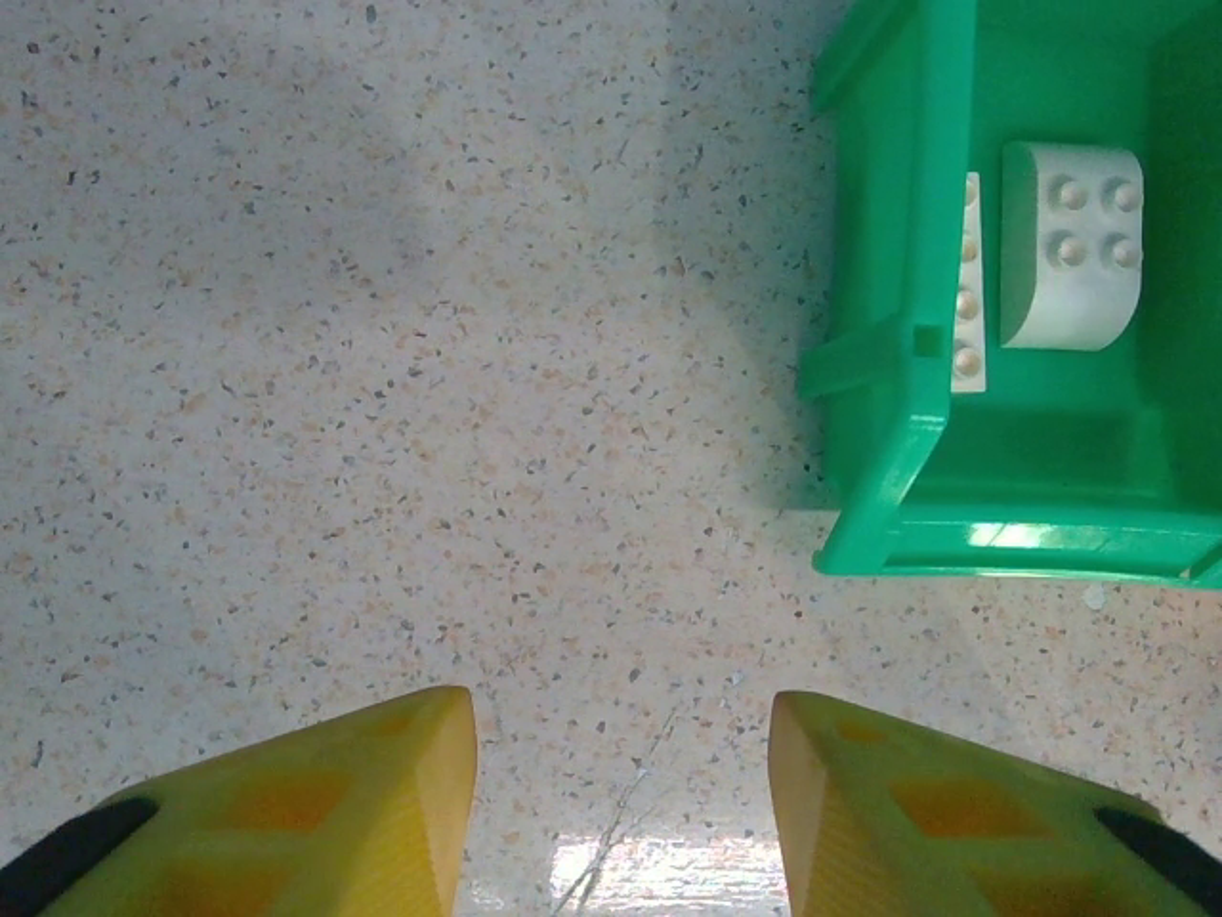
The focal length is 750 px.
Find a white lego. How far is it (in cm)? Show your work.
Location: (1072, 199)
Edges: (1068, 348), (1073, 145)
Apparent size = √((1073 - 1068)² + (348 - 145)²) = 203 px
Physical size ≈ 5.9 cm
Depth = focal length · physical size / apparent size = 750 · 5.9 / 203 = 21.8 cm
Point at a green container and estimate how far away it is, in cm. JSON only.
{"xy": [1079, 469], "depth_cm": 23.3}
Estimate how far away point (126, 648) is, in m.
0.218
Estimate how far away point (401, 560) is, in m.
0.224
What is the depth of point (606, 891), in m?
0.227
